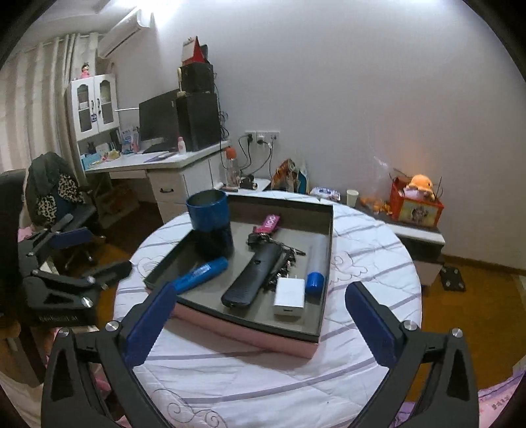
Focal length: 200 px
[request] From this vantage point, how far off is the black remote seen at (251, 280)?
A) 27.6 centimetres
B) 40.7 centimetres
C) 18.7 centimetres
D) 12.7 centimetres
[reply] A) 27.6 centimetres
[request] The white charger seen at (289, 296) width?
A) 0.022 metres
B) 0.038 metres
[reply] B) 0.038 metres
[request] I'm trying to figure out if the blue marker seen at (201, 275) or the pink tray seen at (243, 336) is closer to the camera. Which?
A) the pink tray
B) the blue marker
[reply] A) the pink tray
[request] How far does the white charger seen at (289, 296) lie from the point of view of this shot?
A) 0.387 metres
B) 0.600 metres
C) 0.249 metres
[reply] C) 0.249 metres
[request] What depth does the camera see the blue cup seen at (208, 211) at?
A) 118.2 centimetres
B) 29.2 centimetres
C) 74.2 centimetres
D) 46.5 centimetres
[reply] B) 29.2 centimetres
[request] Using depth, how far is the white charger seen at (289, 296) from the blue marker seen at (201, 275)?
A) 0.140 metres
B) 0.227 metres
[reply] A) 0.140 metres
